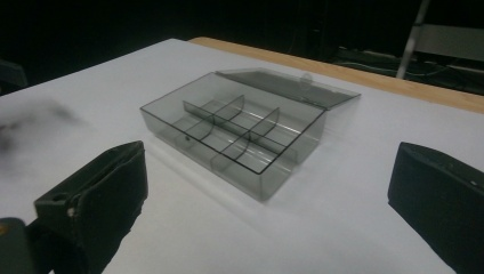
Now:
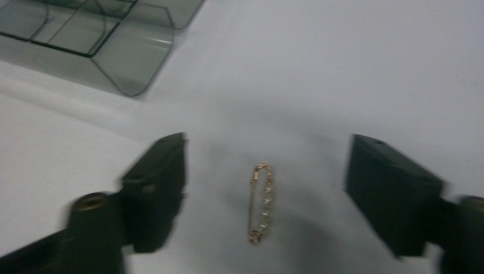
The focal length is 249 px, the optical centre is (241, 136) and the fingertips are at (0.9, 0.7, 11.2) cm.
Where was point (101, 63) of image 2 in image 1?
[262, 179]
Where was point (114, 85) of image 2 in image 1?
[258, 191]
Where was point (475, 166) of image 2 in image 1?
out of view
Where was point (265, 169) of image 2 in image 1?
out of view
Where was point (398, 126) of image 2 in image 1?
out of view
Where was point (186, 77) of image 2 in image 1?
[298, 197]
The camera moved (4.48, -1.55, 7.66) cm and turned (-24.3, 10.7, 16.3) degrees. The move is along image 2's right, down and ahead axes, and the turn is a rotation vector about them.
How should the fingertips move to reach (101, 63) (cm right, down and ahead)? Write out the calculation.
Match in image 1: (262, 179)
Lens distortion: small
With the camera's turn undone = (262, 179) rotated by (24.3, -10.7, -16.3) degrees = (211, 72)
Parallax in x = 211 - 101 = 110 px
Pixels from centre = 211 - 241 = -30 px
Depth = (focal length × move right - pixels from centre × move ahead) / parallax = (249 × 4.48 - (-30) × 7.66) / 110 = (1115.52 - (-229.8)) / 110 = 1345.32 / 110 = 12.2 cm
Right of the camera = (x - centre x) × depth / focal length = (101 - 241) × 12.2 / 249 = -6.9 cm
Down from the camera = (y - centre y) × depth / focal length = (63 - 136) × 12.2 / 249 = -3.6 cm
Offset = (right, down, depth) - fingertips = (-6.9, -3.6, 12.2) - (0.9, 0.7, 11.2) = (-7.8, -4.3, 1.0) cm
Between the fingers? no
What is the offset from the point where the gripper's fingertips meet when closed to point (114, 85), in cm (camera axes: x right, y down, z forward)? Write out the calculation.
Match in image 1: (258, 191)
Lens distortion: small
With the camera's turn undone = (258, 191) rotated by (24.3, -10.7, -16.3) degrees = (211, 85)
Parallax in x = 211 - 114 = 97 px
Pixels from centre = 211 - 241 = -30 px
Depth = (focal length × move right - pixels from centre × move ahead) / parallax = (249 × 4.48 - (-30) × 7.66) / 97 = (1115.52 - (-229.8)) / 97 = 1345.32 / 97 = 13.9 cm
Right of the camera = (x - centre x) × depth / focal length = (114 - 241) × 13.9 / 249 = -7.1 cm
Down from the camera = (y - centre y) × depth / focal length = (85 - 136) × 13.9 / 249 = -2.8 cm
Offset = (right, down, depth) - fingertips = (-7.1, -2.8, 13.9) - (0.9, 0.7, 11.2) = (-8.0, -3.5, 2.7) cm
Between the fingers? no
